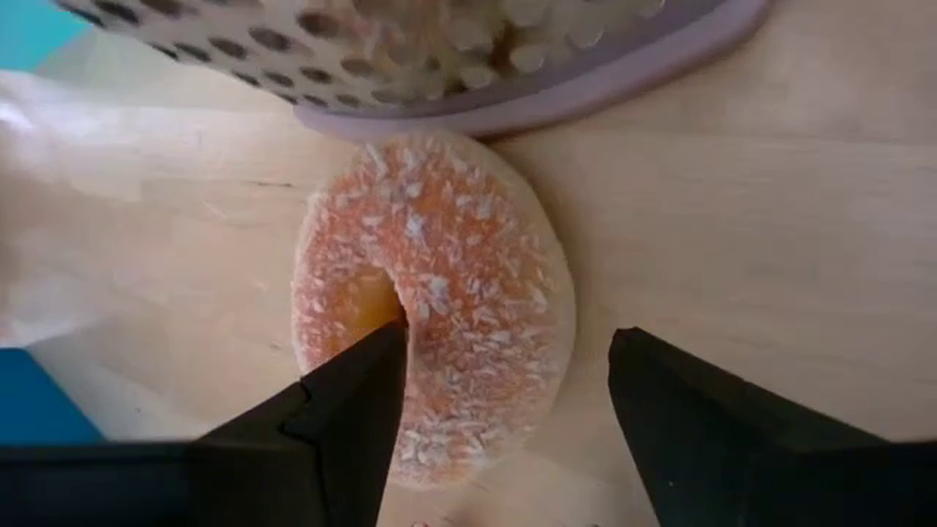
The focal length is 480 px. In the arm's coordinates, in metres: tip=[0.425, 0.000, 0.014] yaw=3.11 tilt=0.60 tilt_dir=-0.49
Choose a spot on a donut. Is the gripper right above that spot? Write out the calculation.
Donut: at (437, 306)
Where the gripper would land: (515, 339)
Offset right in the picture: about -0.018 m
Offset up in the picture: about 0.006 m
Picture right, in the arm's axes = (cos(yaw), sin(yaw)) = (cos(3.11), sin(3.11)) = (-1.000, 0.032)
Picture up, in the arm's axes = (-sin(yaw), cos(yaw)) = (-0.032, -1.000)
Move = offset right * picture right + offset up * picture up = -0.018 * (-1.000, 0.032) + 0.006 * (-0.032, -1.000) = (0.018, -0.007) m
Target = tip + move = (0.425, 0.000) + (0.018, -0.007) = (0.443, -0.007) m
Distance to move = sqrt(0.018^2 + (-0.007)^2) = 0.019 m
Lined up (within 0.02 m)? 0.019 < 0.02, so yes
